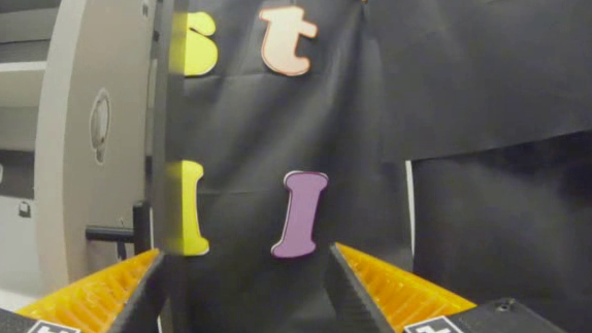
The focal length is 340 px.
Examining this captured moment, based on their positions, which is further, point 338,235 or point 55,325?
point 338,235

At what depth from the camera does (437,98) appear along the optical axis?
81.4 centimetres

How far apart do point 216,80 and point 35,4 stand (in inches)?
23.01

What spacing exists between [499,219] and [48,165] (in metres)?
0.83

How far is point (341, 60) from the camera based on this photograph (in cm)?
101.1

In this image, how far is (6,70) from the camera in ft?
1.01

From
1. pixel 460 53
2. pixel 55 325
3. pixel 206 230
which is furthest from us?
pixel 206 230

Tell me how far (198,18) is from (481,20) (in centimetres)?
82.5

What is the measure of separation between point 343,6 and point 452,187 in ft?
2.56

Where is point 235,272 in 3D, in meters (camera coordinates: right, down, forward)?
(-0.165, 0.363, 0.927)

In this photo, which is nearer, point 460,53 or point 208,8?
point 460,53

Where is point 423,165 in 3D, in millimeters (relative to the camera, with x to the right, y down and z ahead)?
(366, 7, 898)

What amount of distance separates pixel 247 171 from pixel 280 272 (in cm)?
36.5

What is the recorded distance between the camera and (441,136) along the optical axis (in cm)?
81.0

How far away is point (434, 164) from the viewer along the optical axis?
2.809ft

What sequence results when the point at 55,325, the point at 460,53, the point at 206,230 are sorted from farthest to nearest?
1. the point at 206,230
2. the point at 460,53
3. the point at 55,325

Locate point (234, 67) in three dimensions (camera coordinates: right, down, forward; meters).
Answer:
(-0.179, -0.335, 0.932)

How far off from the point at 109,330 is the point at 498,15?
0.86 meters

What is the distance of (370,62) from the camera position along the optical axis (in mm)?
1042

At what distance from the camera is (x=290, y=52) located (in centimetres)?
98.0

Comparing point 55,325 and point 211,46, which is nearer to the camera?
point 55,325

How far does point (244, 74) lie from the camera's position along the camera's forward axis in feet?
3.07

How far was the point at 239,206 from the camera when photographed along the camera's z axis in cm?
92.4
